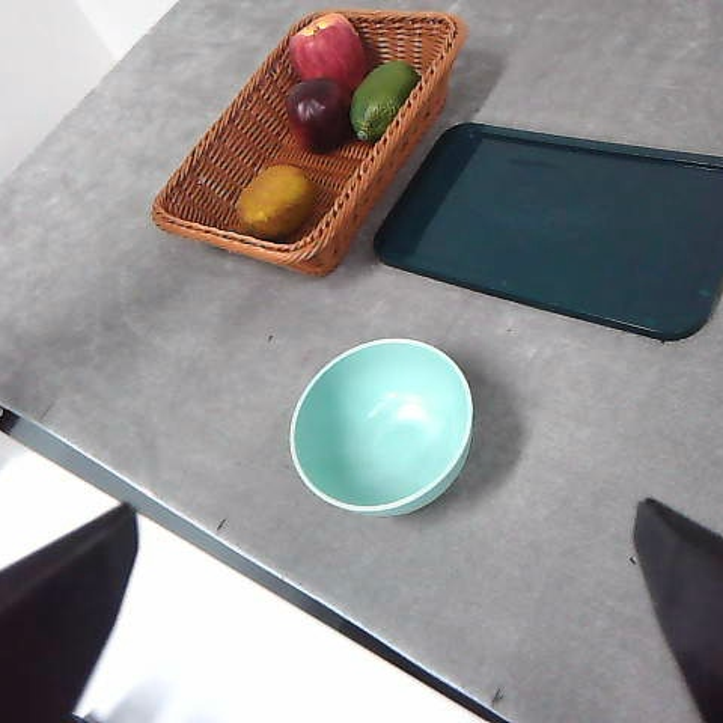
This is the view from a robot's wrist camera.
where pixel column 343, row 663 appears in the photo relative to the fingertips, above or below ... below
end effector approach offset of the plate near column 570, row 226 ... 42 centimetres
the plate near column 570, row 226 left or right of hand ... right
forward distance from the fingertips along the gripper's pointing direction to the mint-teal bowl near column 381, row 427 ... 32 centimetres
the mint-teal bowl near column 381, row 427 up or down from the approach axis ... down
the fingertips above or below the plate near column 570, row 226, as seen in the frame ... below
